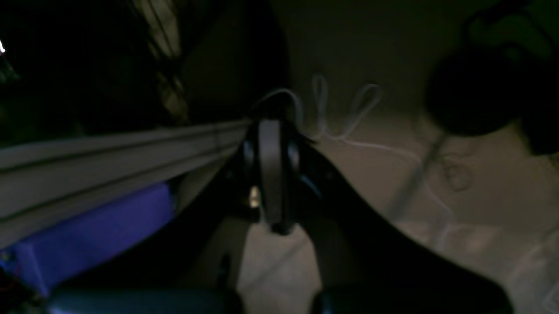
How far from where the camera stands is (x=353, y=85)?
0.901ft

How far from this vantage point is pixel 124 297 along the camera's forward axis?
3.7 cm
